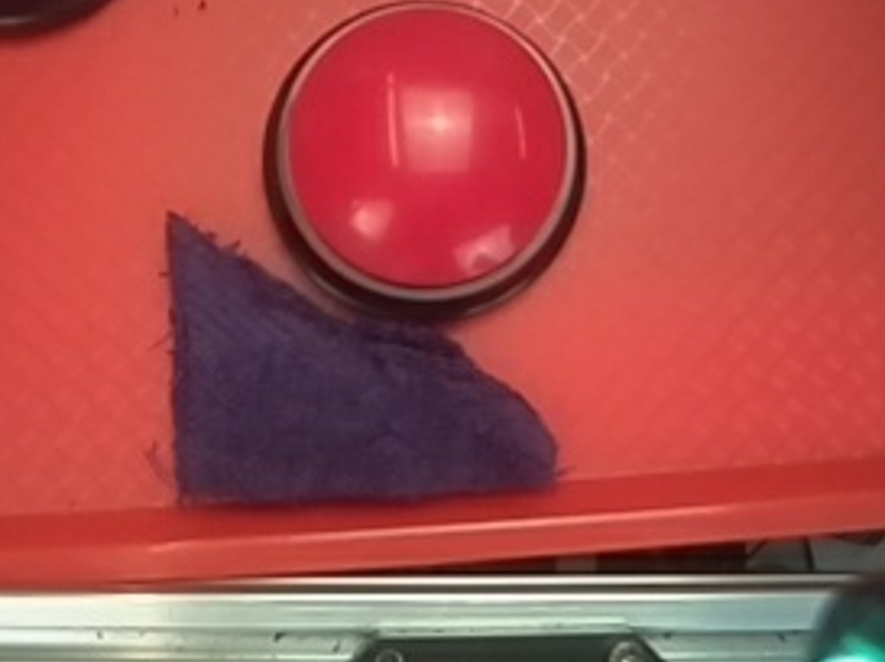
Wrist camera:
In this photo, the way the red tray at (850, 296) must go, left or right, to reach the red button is left.
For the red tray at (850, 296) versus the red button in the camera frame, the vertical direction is down.
